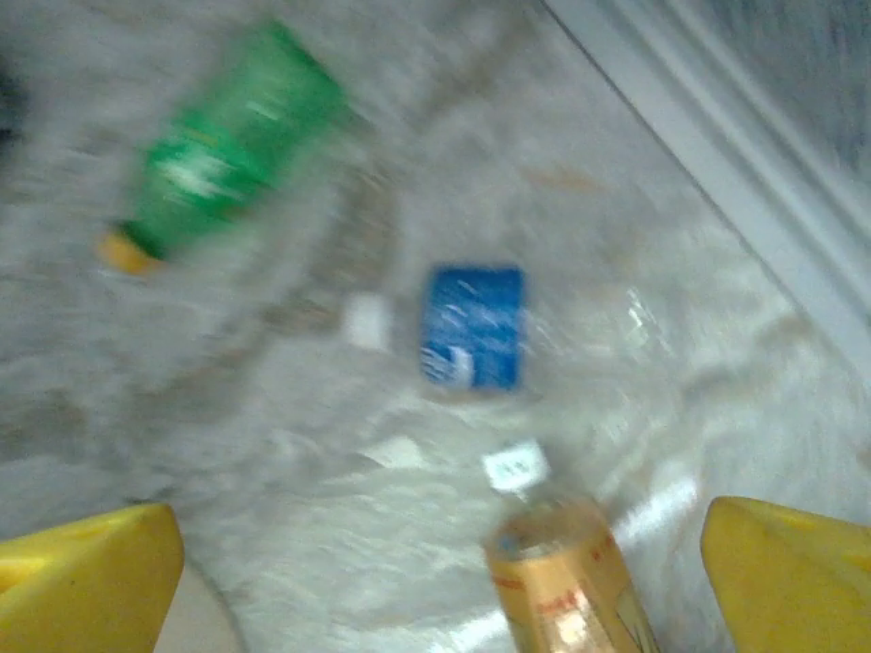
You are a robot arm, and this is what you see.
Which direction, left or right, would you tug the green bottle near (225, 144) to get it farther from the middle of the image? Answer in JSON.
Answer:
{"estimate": "left"}
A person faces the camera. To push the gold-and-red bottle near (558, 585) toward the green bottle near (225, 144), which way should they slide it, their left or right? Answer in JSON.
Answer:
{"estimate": "right"}
